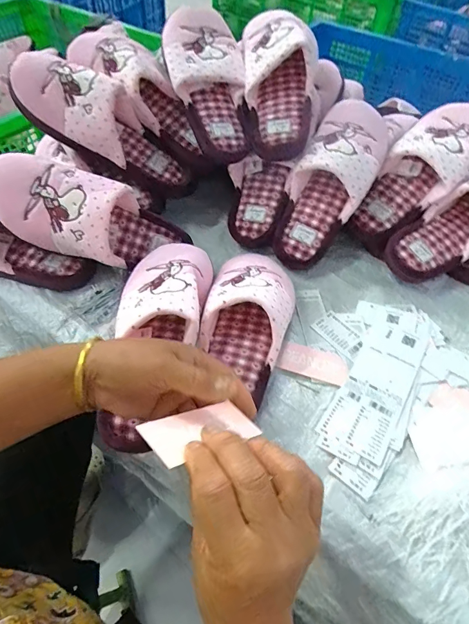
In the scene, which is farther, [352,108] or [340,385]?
[352,108]

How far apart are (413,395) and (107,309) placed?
0.389m

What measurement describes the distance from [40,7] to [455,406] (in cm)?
139.6

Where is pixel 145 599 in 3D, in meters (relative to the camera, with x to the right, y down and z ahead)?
(-0.173, 0.558, 0.745)

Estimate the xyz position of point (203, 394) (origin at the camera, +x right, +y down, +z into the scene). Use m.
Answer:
(-0.024, 0.065, 0.301)

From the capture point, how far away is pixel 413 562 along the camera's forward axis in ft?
1.109

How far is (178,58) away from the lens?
0.540 meters

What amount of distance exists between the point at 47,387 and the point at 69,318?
19.1cm

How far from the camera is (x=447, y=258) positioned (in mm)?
538

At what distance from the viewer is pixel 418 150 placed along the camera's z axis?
0.526 m

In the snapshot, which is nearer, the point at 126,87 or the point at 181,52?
the point at 126,87

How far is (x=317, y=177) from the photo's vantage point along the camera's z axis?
0.563 metres

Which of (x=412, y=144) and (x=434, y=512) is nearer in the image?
(x=434, y=512)

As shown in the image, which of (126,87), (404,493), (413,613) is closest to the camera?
(413,613)

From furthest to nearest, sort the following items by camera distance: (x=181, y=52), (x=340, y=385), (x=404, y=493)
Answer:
(x=181, y=52), (x=340, y=385), (x=404, y=493)

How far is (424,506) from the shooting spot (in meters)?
0.358

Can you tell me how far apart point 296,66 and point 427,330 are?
16.75 inches

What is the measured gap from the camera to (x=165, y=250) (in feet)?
1.651

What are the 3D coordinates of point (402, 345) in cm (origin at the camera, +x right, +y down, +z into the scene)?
(21.4, 4.3, 48.8)

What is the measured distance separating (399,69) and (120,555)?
1.518 m

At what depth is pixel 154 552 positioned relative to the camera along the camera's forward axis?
791 millimetres

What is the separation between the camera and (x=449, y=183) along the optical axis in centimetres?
52.5

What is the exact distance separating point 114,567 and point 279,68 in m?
0.945
